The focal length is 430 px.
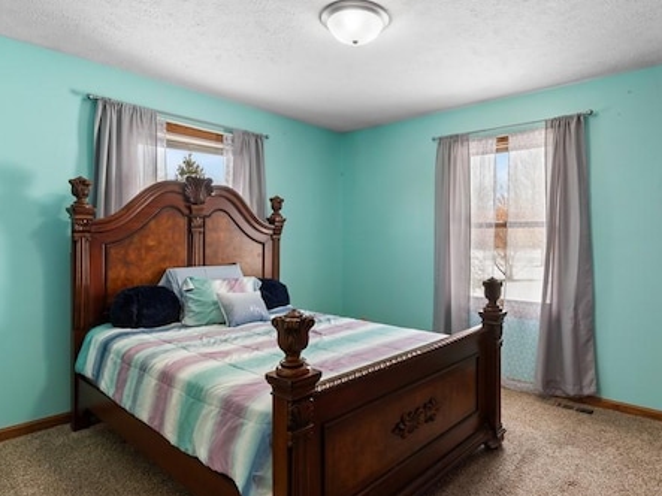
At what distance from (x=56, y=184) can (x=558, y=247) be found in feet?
12.2

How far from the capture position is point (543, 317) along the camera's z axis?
10.9 feet

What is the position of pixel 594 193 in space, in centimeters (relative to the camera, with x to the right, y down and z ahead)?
(207, -43, 316)

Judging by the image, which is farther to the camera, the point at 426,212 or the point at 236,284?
the point at 426,212

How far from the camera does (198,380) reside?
1.98 m

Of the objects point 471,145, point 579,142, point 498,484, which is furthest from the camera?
point 471,145

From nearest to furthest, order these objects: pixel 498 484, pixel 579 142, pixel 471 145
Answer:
pixel 498 484, pixel 579 142, pixel 471 145

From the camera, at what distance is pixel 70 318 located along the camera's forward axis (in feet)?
10.3

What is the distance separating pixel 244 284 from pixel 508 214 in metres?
2.31

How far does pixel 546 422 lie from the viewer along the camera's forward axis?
291 centimetres

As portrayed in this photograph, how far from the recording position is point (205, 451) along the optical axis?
1.79 meters

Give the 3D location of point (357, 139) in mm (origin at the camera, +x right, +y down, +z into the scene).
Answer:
(331, -1252, 4855)

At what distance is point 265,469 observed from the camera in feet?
5.15

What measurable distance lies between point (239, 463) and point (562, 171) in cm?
306

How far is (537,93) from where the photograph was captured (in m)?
3.43

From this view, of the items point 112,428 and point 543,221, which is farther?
point 543,221

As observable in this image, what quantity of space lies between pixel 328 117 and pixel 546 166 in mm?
2173

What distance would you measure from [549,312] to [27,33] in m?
4.11

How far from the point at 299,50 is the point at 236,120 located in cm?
138

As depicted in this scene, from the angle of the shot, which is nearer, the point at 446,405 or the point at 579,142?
the point at 446,405

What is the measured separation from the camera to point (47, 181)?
303cm

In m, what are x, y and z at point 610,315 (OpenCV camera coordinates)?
(2.14, 0.52, 3.09)

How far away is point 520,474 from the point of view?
228cm
